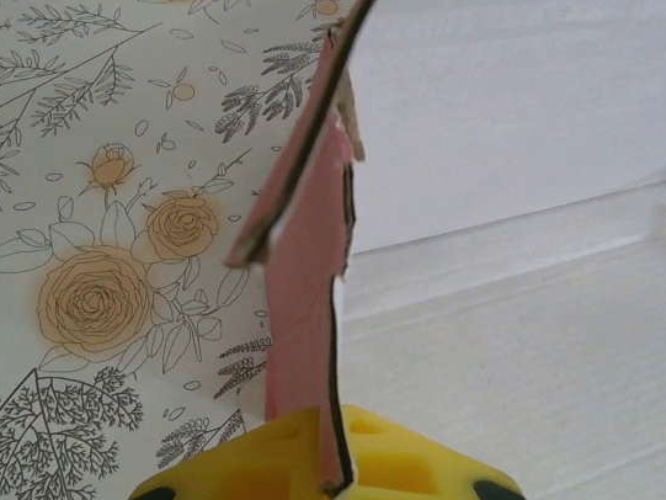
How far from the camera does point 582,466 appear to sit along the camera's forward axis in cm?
17.5

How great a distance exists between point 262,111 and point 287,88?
18 millimetres

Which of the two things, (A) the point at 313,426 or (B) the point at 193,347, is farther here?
(B) the point at 193,347

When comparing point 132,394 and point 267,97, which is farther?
point 267,97

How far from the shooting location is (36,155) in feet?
0.605

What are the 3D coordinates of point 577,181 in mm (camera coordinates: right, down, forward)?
(102, -28, 202)

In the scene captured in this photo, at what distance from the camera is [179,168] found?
0.193 meters

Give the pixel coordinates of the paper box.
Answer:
[304,280]

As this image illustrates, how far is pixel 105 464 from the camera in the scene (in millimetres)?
148

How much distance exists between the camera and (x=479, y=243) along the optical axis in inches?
8.05

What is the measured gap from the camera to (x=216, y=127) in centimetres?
20.4

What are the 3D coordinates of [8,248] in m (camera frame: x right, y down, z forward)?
(-0.118, -0.001, 0.169)

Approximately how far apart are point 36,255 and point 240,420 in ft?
0.313

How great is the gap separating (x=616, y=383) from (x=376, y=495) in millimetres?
168

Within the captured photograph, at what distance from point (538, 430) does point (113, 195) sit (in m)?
0.184

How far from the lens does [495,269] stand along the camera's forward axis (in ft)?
0.659

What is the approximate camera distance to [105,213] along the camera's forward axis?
0.591ft
